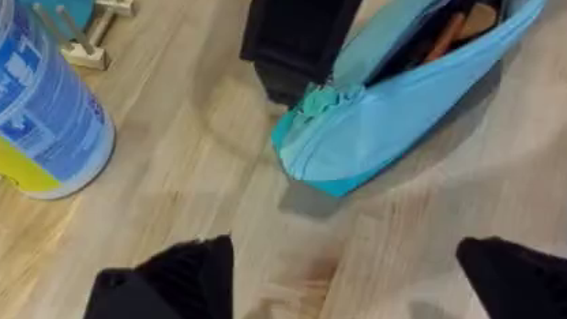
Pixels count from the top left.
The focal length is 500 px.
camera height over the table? About 36.4 centimetres
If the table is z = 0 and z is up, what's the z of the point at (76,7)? About 2.8 centimetres
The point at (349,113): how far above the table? About 7.9 centimetres
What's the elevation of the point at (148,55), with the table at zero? About 0.0 centimetres
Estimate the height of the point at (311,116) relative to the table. About 7.9 centimetres
